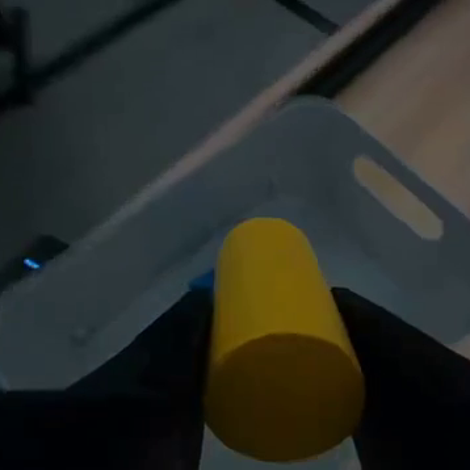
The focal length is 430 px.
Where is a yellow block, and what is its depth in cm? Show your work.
Pixel: (284, 391)
Endpoints: (211, 334), (350, 346)
Span in pixels = sqrt((350 - 211)^2 + (346 - 334)^2) = 140 px
Actual span: about 2.6 cm
Depth = focal length * actual span / span in pixels = 430 * 2.6 / 140 = 8.0 cm
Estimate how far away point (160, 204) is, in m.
0.196
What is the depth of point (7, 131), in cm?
131.9
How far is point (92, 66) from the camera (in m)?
1.446
